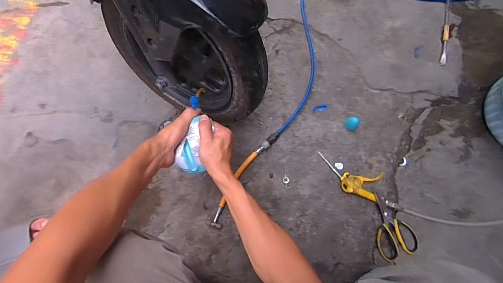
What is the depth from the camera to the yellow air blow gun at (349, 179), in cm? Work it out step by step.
Edge pixels: (317, 153), (384, 175)
Actual size parallel to the image plane: about 20.6 cm
Apparent size = sqrt((384 - 317)^2 + (175 - 153)^2) = 71 px
Focal length: about 240 px
Depth = focal length * actual size / apparent size = 240 * 20.6 / 71 = 69.6 cm
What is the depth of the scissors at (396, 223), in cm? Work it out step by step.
Edge pixels: (374, 194), (398, 256)
Actual size parallel to the image plane: about 18.5 cm
Apparent size = sqrt((398 - 374)^2 + (256 - 194)^2) = 66 px
Depth = focal length * actual size / apparent size = 240 * 18.5 / 66 = 67.3 cm
